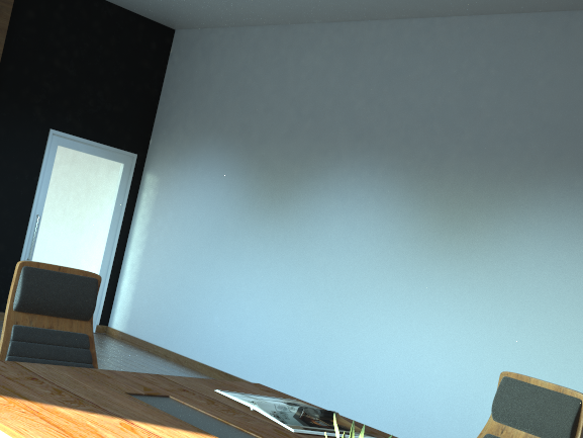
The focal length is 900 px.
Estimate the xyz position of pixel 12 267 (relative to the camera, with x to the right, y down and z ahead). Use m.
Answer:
(-3.03, 0.52, 9.52)

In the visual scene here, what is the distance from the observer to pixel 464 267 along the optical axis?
7375 mm

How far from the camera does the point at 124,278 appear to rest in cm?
1046

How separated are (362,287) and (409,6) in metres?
2.47

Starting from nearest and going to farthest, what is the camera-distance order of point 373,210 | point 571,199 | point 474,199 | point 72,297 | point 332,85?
point 72,297 < point 571,199 < point 474,199 < point 373,210 < point 332,85

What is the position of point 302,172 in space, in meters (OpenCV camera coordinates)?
(0.10, -0.45, 8.81)

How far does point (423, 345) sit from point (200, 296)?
288cm

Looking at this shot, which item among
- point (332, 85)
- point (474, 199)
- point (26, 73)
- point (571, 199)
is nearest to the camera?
point (571, 199)

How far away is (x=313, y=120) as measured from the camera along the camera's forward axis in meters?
8.84

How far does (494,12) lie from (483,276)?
2.19 metres

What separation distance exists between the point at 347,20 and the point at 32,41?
3.32m

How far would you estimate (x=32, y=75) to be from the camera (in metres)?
9.41

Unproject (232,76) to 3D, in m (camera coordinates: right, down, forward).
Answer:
(-0.64, -1.55, 9.79)

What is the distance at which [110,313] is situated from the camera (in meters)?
10.5

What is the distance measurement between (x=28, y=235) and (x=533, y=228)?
17.6ft

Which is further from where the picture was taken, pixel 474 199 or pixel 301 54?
pixel 301 54

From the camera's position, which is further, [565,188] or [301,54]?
[301,54]

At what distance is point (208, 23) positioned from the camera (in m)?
10.0

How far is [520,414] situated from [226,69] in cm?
699

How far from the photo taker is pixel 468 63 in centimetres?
774

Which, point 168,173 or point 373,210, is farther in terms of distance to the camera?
point 168,173

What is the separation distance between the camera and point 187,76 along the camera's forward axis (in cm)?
1034

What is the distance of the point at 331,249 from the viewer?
8.36 meters
